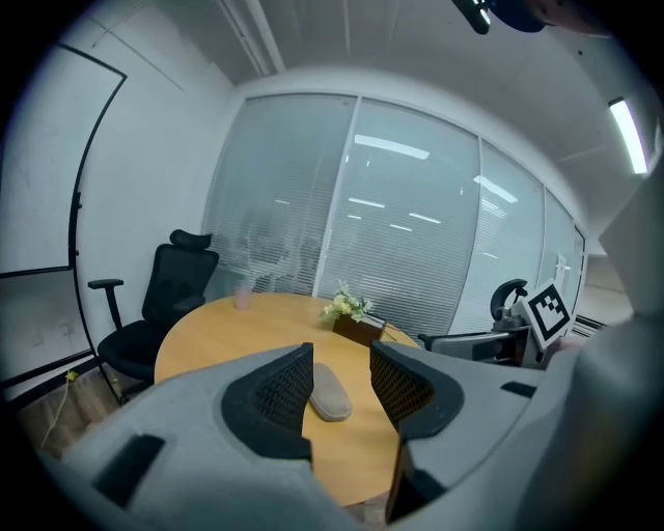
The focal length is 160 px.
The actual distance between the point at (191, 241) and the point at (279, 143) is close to 0.976 meters.
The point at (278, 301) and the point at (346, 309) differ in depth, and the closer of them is the point at (346, 309).
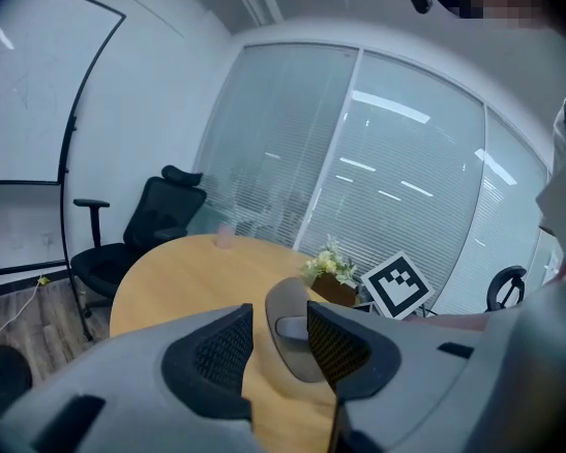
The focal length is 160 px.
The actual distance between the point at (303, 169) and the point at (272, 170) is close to 0.209 meters.
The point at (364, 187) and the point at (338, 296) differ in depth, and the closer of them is the point at (338, 296).
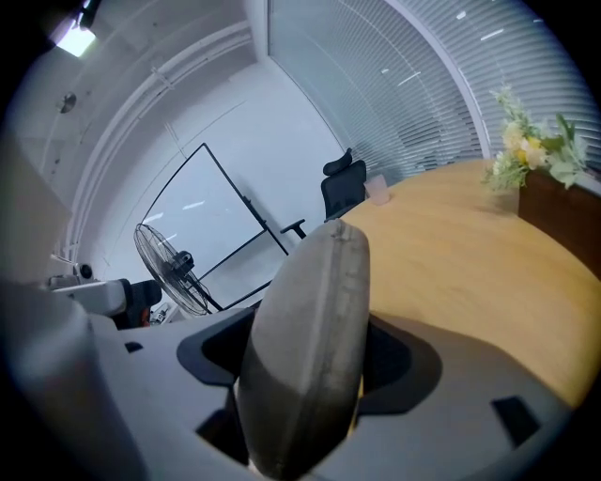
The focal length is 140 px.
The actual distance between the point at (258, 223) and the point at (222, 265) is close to 0.809 meters.
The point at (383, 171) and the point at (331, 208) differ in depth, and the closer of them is the point at (383, 171).
